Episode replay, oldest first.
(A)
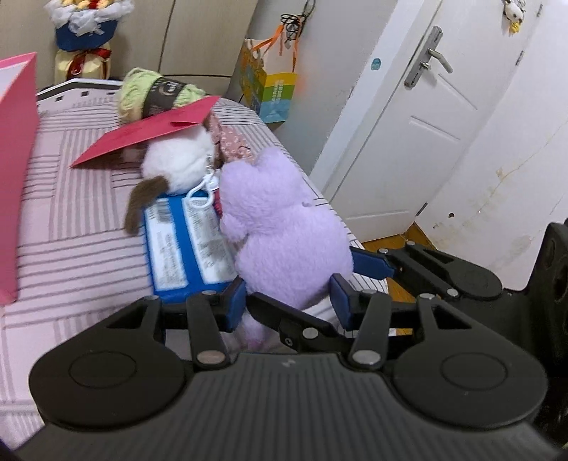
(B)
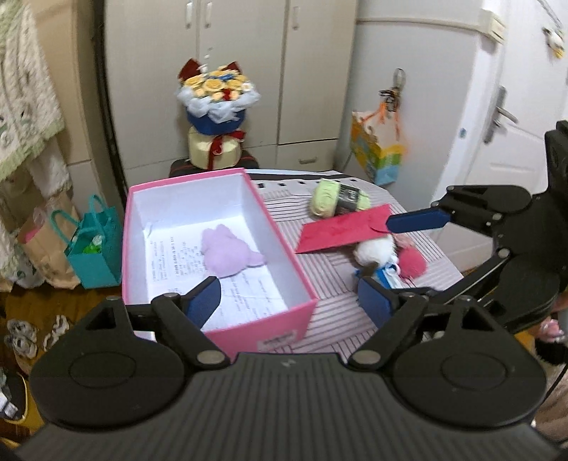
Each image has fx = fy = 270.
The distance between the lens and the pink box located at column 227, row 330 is 231mm.
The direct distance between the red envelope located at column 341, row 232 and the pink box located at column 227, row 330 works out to 290mm.
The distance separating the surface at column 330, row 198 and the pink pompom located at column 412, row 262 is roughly 200mm.
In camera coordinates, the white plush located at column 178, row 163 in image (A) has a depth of 220mm.
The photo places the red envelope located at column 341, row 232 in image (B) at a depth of 464mm.
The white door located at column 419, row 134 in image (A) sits 875mm from the camera.
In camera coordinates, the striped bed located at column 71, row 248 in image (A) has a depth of 174mm.
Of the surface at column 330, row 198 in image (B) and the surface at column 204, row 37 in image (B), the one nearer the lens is the surface at column 330, row 198 in image (B).
